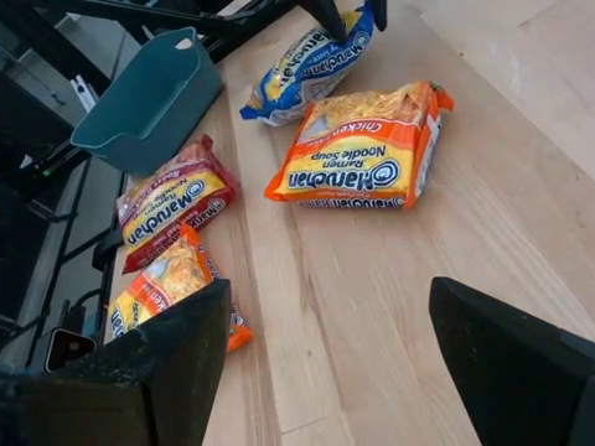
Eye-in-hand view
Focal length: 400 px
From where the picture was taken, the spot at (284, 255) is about 13in away.
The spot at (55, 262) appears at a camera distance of 101in.
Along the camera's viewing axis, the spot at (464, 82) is 13in out.
